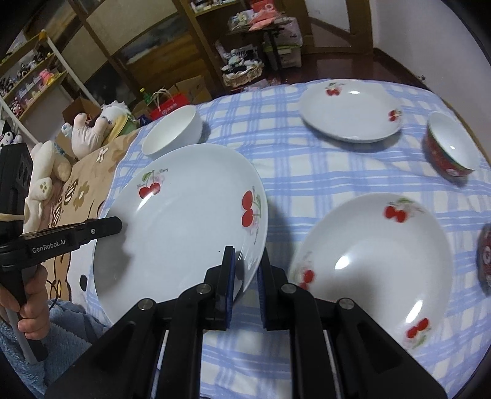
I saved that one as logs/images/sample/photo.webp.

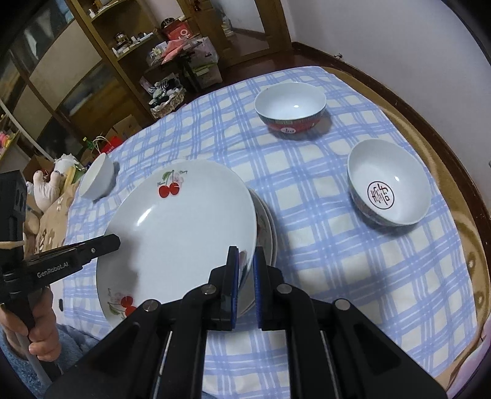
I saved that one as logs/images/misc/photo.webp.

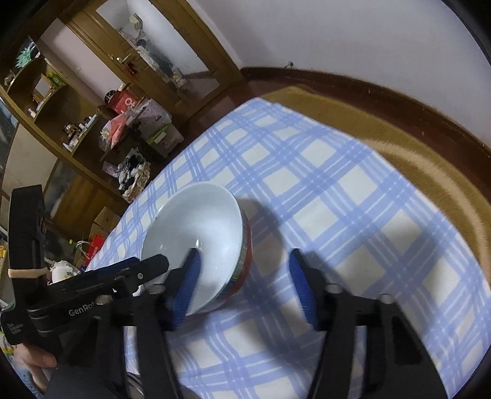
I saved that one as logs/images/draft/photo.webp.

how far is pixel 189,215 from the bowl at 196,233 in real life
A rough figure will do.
I get 2 centimeters.
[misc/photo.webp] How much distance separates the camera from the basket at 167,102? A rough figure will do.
Approximately 110 centimeters.
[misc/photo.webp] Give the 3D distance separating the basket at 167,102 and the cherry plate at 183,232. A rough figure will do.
It's about 127 centimeters.
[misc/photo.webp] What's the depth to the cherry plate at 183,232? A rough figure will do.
18 centimeters.
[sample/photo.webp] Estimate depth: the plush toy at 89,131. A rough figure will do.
Around 63 centimeters.
